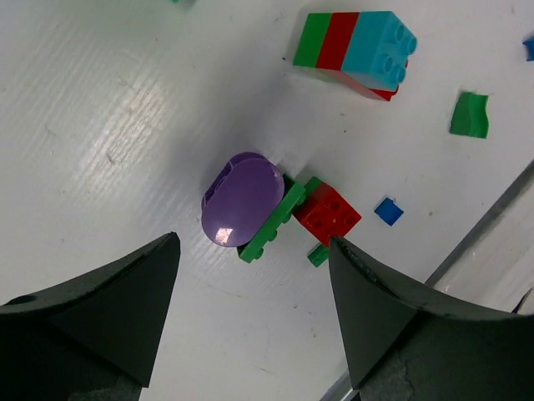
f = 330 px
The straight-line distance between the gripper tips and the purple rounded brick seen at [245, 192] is 62mm.
